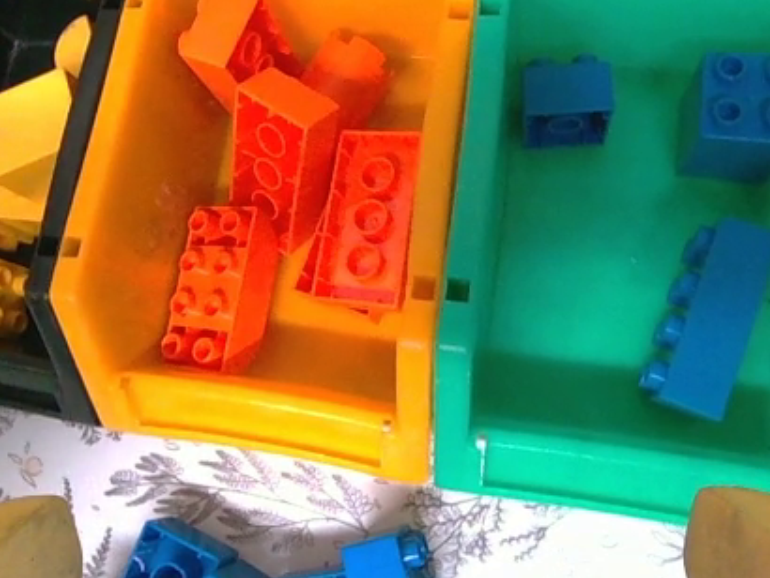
<question>Were the red-orange lego located at (228, 261) moved across to the gripper's other side, would it appear left of the gripper in the image?</question>
<answer>no</answer>
<question>Does the left half of the photo contain less or more of the red-orange lego located at (228, 261) than the right half?</question>
<answer>more</answer>
<question>If the two vertical halves of the frame changed places, would the green container located at (569, 237) be found to the left of the centre line?</question>
<answer>yes</answer>
